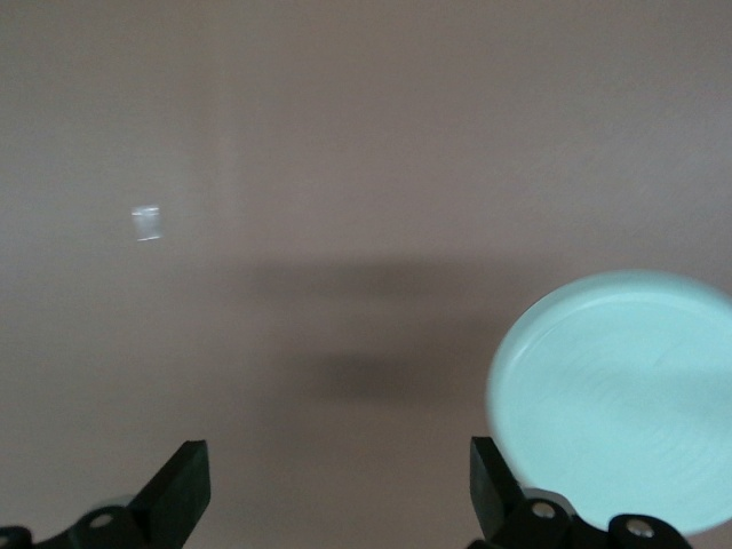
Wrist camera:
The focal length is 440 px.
From where the picture was taken, the surface at (630, 185) is about twenty-eight centimetres away.
Measured from the camera, the green plate near (618, 400) is twenty-nine centimetres away.
The depth of the surface at (93, 398) is forty-three centimetres.
The z-distance from the camera to the surface at (323, 349) is thirty-six centimetres.
Ranking the surface at (337, 336) and the surface at (590, 448) by depth, the farther comes out as the surface at (337, 336).
